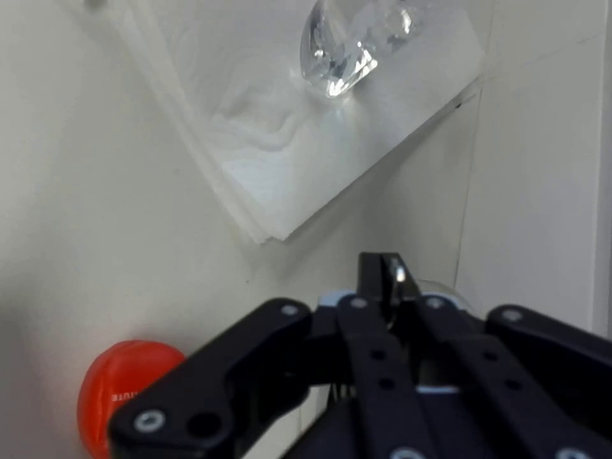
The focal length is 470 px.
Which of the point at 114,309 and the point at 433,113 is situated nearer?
the point at 114,309

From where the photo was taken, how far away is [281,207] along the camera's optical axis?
273mm

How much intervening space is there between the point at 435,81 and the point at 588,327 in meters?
0.209

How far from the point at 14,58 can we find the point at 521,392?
9.52 inches

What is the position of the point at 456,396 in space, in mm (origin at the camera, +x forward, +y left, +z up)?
(95, -30, -34)

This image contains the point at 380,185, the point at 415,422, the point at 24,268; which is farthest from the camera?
the point at 380,185

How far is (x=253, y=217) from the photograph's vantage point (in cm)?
26.8

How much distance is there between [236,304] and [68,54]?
155mm

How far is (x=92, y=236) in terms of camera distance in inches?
8.82

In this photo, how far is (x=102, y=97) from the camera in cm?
23.5

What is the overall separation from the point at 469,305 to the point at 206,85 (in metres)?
0.251

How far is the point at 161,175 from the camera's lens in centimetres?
24.8

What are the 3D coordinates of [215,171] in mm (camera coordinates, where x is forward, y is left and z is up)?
(264, 52, 33)

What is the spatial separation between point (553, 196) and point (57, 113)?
320 millimetres

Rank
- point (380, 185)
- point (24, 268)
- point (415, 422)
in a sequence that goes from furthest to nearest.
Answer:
point (380, 185) → point (24, 268) → point (415, 422)

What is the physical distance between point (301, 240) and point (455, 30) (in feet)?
0.792

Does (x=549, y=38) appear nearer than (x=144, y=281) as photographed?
No

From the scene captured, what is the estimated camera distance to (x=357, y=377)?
3.59 inches

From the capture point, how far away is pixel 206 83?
0.259m

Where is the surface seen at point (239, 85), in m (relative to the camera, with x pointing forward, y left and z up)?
(0.276, 0.039, 0.085)

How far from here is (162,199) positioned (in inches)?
9.71

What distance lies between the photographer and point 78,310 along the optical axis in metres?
0.216

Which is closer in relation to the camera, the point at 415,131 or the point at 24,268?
the point at 24,268
